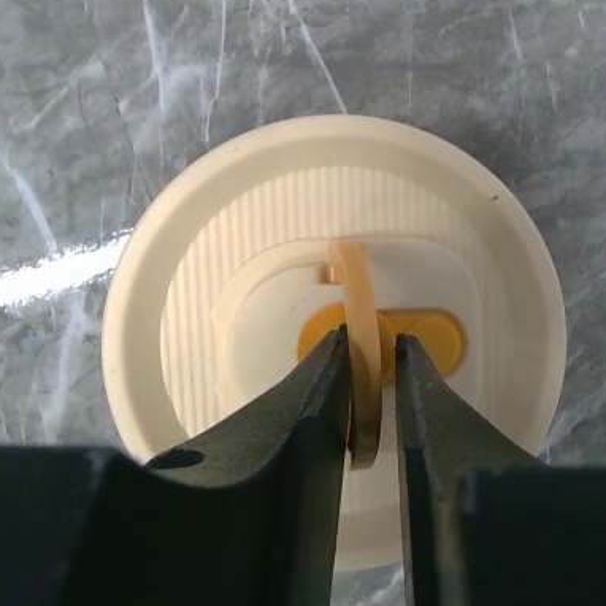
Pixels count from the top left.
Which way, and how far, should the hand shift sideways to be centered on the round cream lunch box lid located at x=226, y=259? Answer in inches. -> left: 1.4 in
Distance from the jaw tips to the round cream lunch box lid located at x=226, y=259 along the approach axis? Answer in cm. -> 1.7 cm
